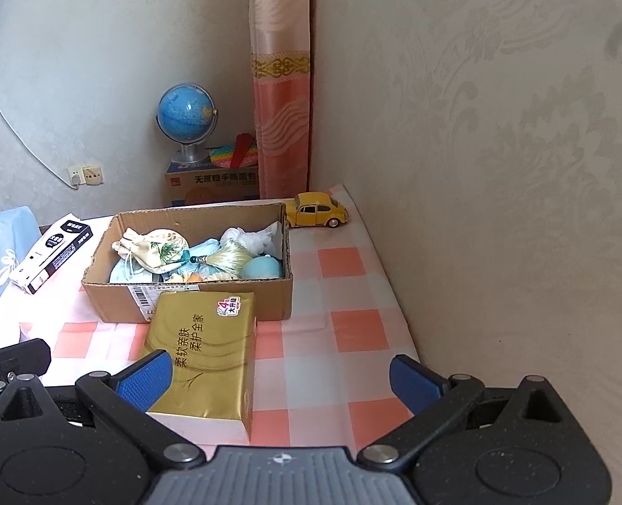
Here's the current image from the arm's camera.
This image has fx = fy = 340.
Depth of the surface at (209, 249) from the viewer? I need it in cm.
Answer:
approximately 39.9 centimeters
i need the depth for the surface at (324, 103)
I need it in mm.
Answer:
approximately 738 millimeters
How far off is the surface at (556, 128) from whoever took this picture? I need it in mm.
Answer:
approximately 148 millimeters
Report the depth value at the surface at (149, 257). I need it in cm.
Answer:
approximately 33.8 centimeters
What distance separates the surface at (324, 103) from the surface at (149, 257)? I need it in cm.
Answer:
approximately 57.3 centimeters
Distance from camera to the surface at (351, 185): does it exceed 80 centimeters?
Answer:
nope
